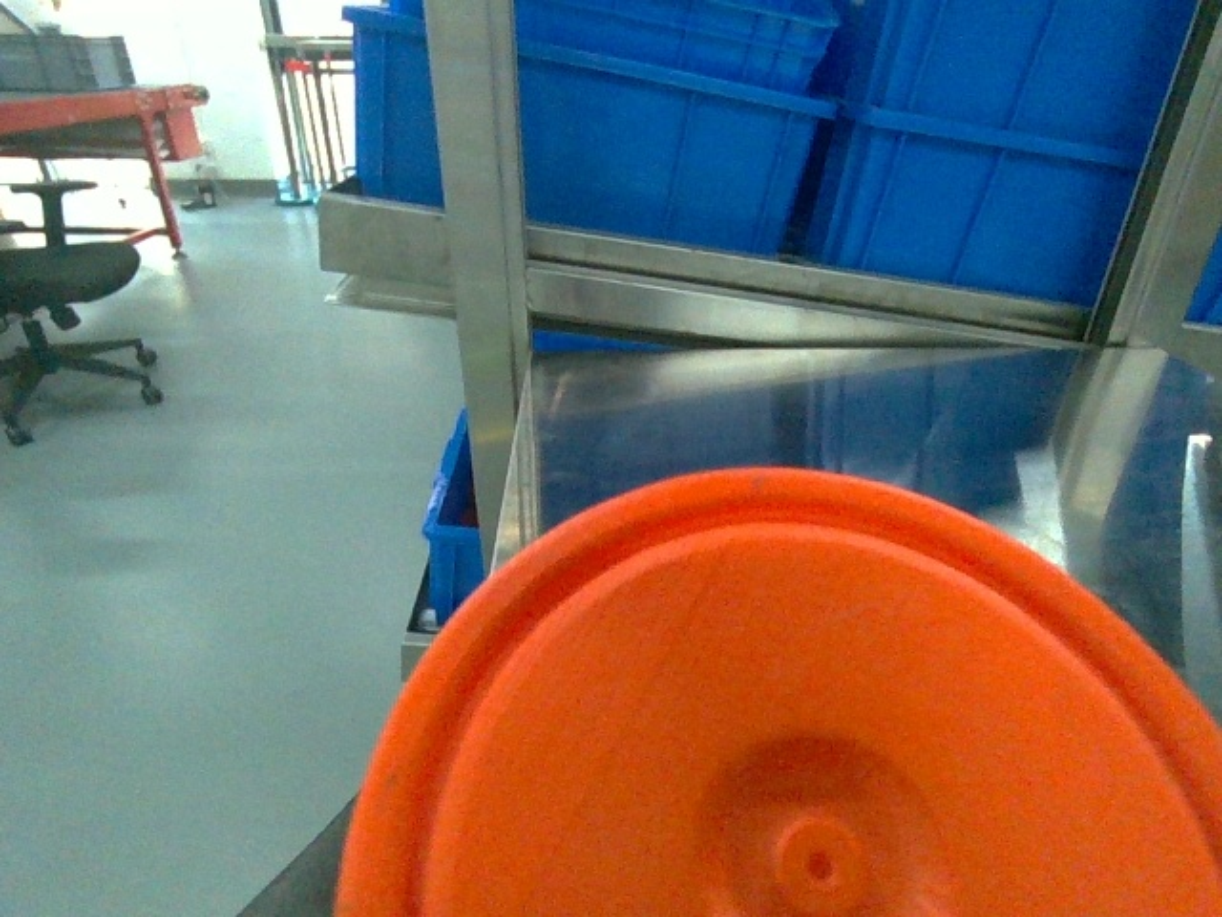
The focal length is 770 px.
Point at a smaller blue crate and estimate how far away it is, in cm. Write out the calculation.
Location: (760, 42)
Edge pixels: (564, 46), (825, 46)
Size in the image = 825 - 564 = 261 px
Physical size ≈ 24.9 cm
Depth = focal length * physical size / size in the image = 770 * 24.9 / 261 = 73.5 cm
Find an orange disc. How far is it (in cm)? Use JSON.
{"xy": [753, 692], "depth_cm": 7.8}
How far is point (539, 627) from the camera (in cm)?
7.8
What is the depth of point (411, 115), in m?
0.71
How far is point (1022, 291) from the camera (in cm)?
80.4
